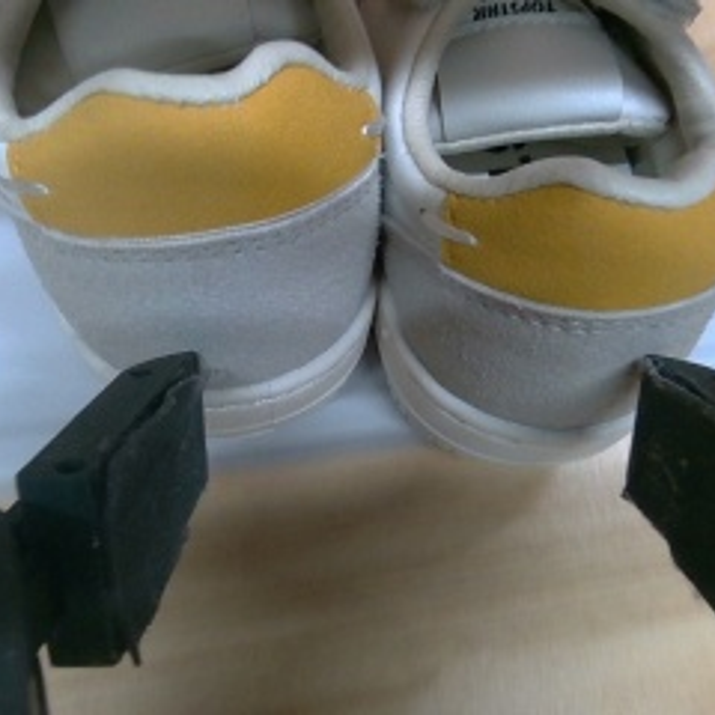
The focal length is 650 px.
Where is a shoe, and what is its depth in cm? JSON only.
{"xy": [174, 120], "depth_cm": 7.1}
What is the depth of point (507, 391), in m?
0.10
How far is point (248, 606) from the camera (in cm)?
12.9
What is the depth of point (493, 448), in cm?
10.6
